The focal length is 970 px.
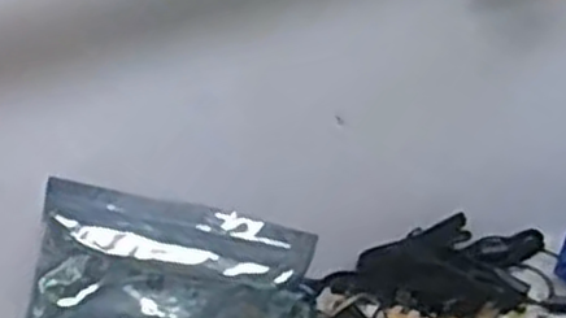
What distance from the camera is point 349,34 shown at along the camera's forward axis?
0.743 metres

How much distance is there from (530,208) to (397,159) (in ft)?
0.528

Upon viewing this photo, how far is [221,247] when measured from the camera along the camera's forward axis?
69.9 cm

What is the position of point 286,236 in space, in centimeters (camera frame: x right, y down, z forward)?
(0.2, 5.7, 71.1)

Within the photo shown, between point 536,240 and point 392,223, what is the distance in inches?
5.94

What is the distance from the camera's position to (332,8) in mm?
728

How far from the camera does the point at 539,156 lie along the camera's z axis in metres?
0.900

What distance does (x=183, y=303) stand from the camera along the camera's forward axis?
2.351ft

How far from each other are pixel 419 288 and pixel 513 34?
0.726 feet

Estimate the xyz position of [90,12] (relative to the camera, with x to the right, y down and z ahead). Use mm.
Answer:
(-130, -99, 649)

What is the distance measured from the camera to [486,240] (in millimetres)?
864

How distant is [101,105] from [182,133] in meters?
0.067

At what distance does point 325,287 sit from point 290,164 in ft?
0.369

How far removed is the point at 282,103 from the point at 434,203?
19.0 centimetres

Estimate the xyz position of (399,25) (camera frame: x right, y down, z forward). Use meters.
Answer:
(0.089, -0.103, 0.757)

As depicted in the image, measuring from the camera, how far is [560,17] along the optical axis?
0.820m

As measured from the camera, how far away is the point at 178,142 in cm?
72.0

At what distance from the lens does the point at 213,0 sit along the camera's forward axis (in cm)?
68.3
